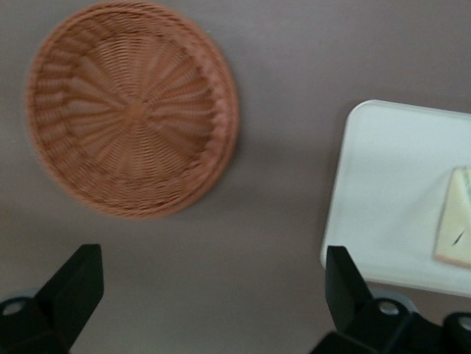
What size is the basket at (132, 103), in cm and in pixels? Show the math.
True size ≈ 28.8 cm
Opposite edges: (132, 1), (132, 217)
Apparent size = 217 - 1 = 216 px
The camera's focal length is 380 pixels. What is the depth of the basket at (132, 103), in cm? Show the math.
Depth = focal length * true size / apparent size = 380 * 28.8 / 216 = 50.7 cm
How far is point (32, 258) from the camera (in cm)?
60.9
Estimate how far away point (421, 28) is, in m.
0.52
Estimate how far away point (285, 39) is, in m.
0.53
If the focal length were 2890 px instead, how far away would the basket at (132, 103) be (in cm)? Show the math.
Depth = focal length * true size / apparent size = 2890 * 28.8 / 216 = 385.3 cm
